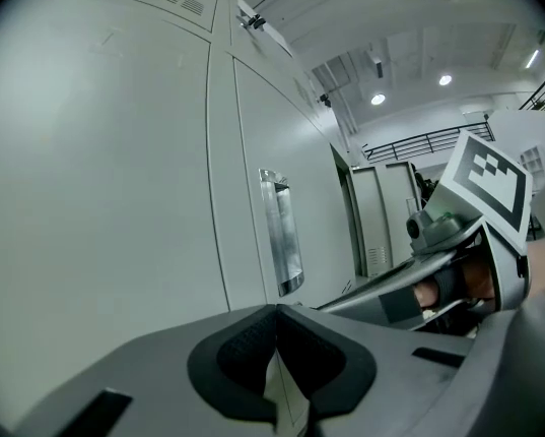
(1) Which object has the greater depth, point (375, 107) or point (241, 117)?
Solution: That would be point (375, 107).
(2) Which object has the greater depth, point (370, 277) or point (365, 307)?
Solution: That would be point (370, 277).
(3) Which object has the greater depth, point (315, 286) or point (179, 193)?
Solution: That would be point (315, 286).
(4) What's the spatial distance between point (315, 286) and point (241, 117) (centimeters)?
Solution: About 18.6 cm.
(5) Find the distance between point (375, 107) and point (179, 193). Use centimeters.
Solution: Close to 744.0 cm.
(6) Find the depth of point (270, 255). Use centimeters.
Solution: About 11.6 cm.
